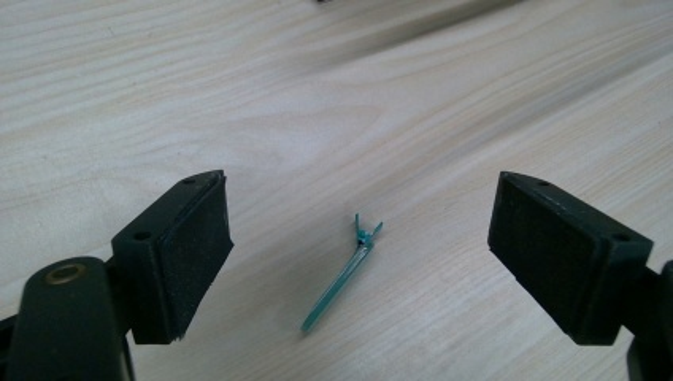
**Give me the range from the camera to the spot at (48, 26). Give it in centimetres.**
15.6 centimetres.

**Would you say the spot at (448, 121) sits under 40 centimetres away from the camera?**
Yep.

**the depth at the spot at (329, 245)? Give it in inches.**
6.0 inches.

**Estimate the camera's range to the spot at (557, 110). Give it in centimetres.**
19.8 centimetres.

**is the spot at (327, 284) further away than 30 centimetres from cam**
Nope.

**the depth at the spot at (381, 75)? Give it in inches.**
7.2 inches.

